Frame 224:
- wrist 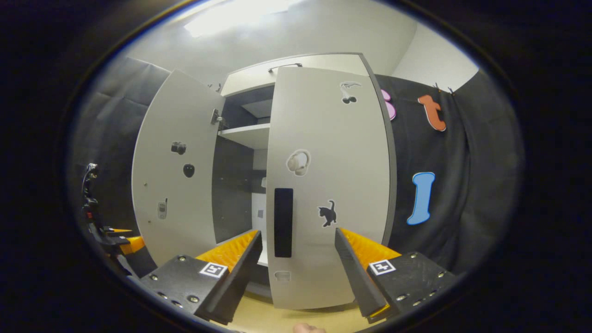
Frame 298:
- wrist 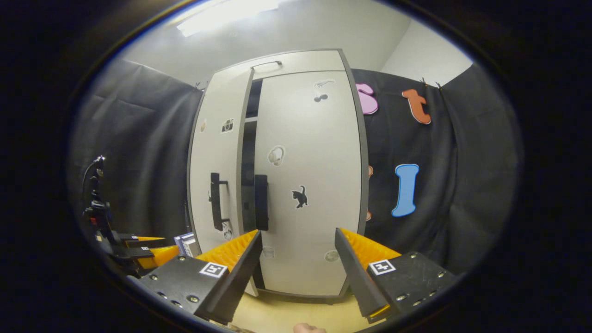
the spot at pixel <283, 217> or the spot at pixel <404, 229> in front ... the spot at pixel <283, 217>
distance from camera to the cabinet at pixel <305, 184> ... 12.9 inches
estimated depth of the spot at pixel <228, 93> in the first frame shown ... 16.5 inches
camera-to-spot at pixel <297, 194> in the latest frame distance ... 13.0 inches
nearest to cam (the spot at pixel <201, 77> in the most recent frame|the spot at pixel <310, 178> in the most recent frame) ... the spot at pixel <310, 178> in the most recent frame
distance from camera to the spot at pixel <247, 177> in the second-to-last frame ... 25.8 inches
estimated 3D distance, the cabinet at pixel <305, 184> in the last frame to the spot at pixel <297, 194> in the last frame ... 1.3 inches
